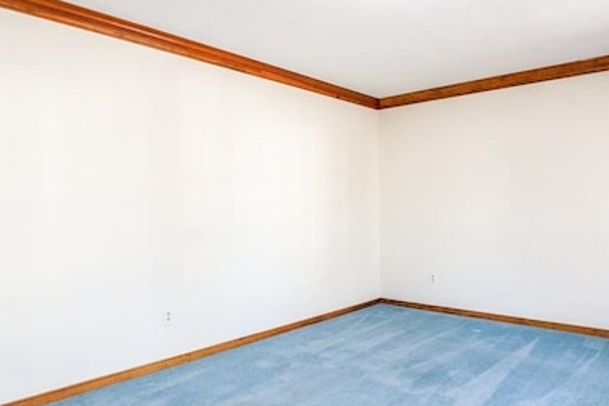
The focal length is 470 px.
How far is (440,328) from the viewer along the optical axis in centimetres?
463

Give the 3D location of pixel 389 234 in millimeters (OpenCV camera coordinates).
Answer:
(1092, 401, 5866)

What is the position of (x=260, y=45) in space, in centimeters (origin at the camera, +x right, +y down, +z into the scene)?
(-36, -131, 393)

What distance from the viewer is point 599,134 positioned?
14.0ft

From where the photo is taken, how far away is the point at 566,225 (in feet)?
14.7

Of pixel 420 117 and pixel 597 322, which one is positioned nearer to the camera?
pixel 597 322

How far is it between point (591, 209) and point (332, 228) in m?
2.61

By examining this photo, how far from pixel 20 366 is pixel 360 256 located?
3.68m

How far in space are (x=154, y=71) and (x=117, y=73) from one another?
0.99 ft

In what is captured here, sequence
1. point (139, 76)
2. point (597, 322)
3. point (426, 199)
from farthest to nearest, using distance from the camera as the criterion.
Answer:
point (426, 199), point (597, 322), point (139, 76)

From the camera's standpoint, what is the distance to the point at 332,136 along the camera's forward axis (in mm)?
5342

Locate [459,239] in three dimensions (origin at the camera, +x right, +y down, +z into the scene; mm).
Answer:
(1763, 412, 5217)

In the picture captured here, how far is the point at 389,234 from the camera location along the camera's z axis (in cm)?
587

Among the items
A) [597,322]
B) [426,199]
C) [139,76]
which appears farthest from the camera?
[426,199]

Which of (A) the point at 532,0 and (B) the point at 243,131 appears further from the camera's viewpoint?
(B) the point at 243,131

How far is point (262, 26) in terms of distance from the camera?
353 cm

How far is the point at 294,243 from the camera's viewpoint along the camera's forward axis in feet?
16.0

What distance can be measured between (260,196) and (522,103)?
2.84 metres

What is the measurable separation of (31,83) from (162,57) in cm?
99

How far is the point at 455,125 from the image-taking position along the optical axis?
206 inches

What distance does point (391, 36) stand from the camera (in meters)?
3.70

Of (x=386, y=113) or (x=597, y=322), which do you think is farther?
(x=386, y=113)

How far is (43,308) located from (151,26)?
211cm
